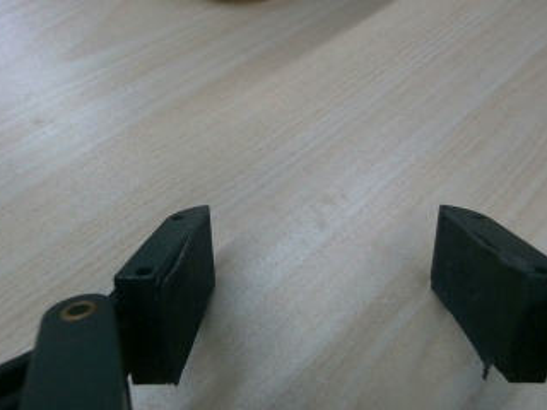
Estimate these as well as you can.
Q: what's the gap in depth from pixel (72,316) to pixel (397,344)
[inches]
A: 1.4
Q: which is deeper pixel (252,89) or pixel (416,207)
A: pixel (252,89)
Q: Who is nearer to the camera, pixel (460,363) or pixel (260,147)?
A: pixel (460,363)
Q: Depth estimate for pixel (541,306), please. [inches]
A: 2.4
Q: Report the point-to-point distance between pixel (252,89) and pixel (416,207). [inches]
A: 3.1
